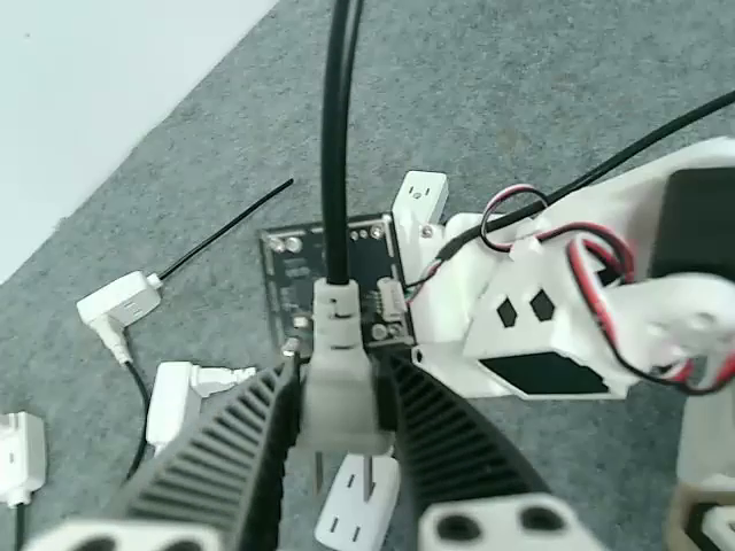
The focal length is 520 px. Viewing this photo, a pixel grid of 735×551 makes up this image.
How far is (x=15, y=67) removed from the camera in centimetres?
40.2

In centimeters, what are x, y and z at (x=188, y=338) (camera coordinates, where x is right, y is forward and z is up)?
(-12.4, 36.6, -4.3)

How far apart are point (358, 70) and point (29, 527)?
1.443 ft

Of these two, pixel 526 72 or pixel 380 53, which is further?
pixel 380 53

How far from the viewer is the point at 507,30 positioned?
47.5 centimetres

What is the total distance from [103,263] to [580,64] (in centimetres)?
42.5

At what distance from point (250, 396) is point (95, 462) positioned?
282mm

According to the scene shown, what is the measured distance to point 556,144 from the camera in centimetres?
38.7

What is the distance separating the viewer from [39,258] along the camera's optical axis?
1.485ft

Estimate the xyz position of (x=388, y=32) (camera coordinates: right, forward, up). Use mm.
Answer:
(23, 514, 242)

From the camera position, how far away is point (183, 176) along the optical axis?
1.542 feet

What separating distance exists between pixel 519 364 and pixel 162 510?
116 mm

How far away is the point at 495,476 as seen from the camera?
85 millimetres

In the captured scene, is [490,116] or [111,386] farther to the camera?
[490,116]

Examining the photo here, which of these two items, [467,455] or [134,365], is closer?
[467,455]

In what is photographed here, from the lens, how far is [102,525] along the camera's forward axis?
0.07m

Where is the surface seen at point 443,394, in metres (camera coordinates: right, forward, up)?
(0.016, 0.108, -0.024)

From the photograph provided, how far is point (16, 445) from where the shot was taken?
0.33 m

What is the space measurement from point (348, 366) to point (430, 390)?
0.02m

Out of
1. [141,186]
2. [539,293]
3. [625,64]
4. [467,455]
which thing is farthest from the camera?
[141,186]

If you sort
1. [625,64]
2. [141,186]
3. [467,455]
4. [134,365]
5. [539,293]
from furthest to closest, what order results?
[141,186] > [625,64] > [134,365] > [539,293] > [467,455]

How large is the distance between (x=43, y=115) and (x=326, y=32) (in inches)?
10.98

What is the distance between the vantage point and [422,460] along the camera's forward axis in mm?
90
